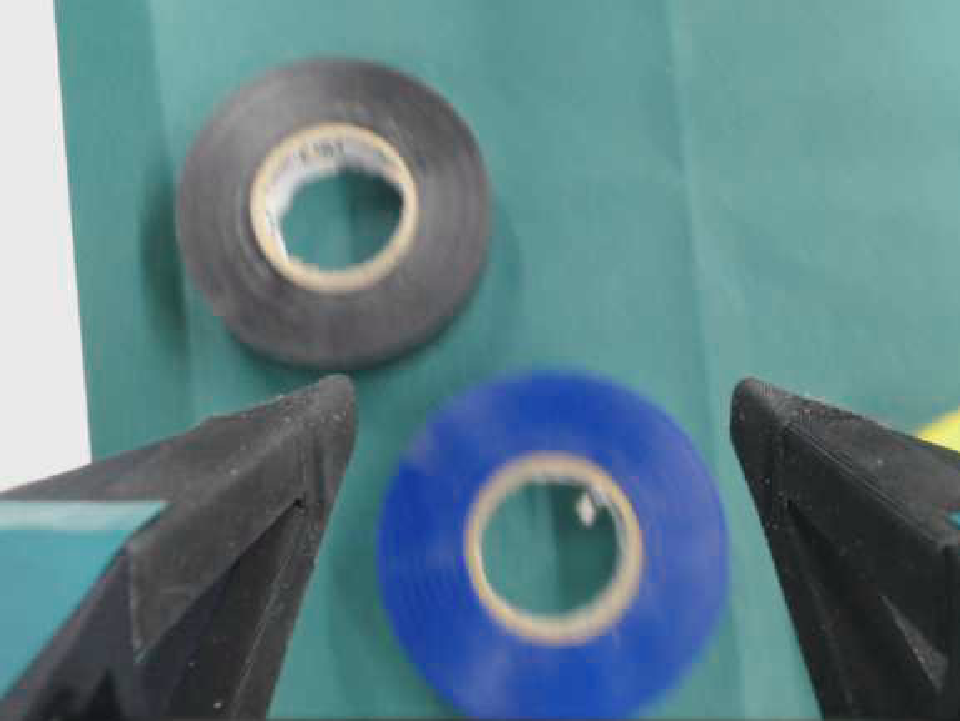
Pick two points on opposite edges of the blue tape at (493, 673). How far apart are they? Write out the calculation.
True span ≈ 7.3 cm
Edge pixels: (378, 546), (726, 546)
Span in the image = 726 - 378 = 348 px
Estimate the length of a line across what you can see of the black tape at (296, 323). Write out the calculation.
True span ≈ 6.9 cm
Edge pixels: (177, 213), (488, 213)
Span in the image = 488 - 177 = 311 px
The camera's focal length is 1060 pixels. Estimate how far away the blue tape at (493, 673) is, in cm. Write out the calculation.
Distance = focal length × true span / span in the image = 1060 × 7.3 / 348 = 22.2 cm
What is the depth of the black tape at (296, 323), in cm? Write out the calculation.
Distance = focal length × true span / span in the image = 1060 × 6.9 / 311 = 23.5 cm
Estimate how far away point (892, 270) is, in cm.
25.5
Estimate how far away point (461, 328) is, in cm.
24.9
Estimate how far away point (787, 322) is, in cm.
25.2
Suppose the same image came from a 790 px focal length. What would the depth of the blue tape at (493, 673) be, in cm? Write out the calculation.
Distance = focal length × true span / span in the image = 790 × 7.3 / 348 = 16.6 cm
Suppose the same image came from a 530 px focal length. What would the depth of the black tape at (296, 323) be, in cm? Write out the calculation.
Distance = focal length × true span / span in the image = 530 × 6.9 / 311 = 11.8 cm
